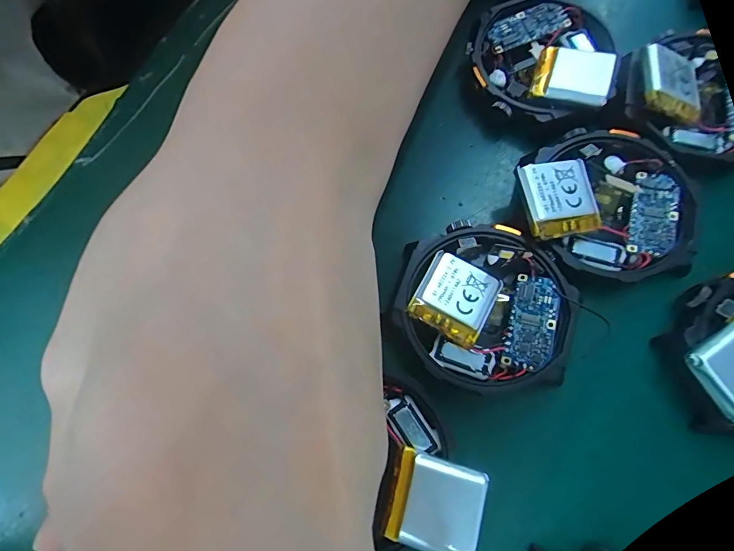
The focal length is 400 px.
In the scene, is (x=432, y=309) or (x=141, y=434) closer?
(x=141, y=434)

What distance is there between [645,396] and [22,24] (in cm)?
30.2

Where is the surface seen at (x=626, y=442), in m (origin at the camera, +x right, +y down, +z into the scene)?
(0.078, 0.050, 0.120)

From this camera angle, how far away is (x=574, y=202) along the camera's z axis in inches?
4.62

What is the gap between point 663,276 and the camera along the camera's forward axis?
11.8 cm

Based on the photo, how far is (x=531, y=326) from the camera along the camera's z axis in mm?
114

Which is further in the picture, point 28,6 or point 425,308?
point 28,6

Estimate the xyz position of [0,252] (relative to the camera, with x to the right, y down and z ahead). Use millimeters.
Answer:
(-128, -8, 140)

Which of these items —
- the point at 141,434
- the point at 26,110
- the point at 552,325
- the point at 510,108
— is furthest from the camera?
the point at 26,110

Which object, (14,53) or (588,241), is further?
(14,53)

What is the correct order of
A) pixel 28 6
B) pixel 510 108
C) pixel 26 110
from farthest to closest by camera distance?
pixel 26 110, pixel 28 6, pixel 510 108

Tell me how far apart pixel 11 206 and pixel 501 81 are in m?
0.180

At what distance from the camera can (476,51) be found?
0.141 meters

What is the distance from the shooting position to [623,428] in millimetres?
121

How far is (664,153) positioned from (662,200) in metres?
0.015

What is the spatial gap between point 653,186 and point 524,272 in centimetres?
4.9

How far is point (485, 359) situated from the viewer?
0.115 metres

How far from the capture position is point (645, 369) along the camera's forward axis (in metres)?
0.120

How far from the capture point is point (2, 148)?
0.722 ft

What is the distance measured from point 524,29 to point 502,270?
0.091m

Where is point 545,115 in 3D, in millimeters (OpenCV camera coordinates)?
(59, -53, 133)

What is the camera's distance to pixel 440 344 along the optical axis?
0.381ft

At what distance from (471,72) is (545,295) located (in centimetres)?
8.2
